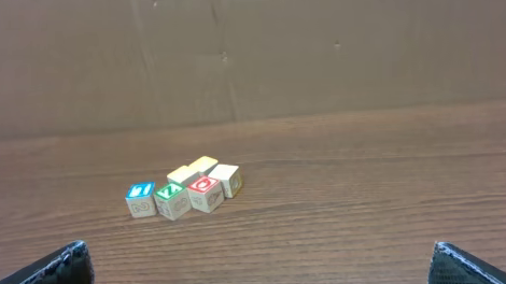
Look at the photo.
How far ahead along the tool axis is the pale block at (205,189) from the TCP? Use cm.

It's 27.3 cm.

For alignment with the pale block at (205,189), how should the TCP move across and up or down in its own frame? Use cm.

You'd move 6.5 cm left and 15.9 cm down.

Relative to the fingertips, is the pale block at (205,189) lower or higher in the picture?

In the picture, the pale block at (205,189) appears higher than the fingertips.

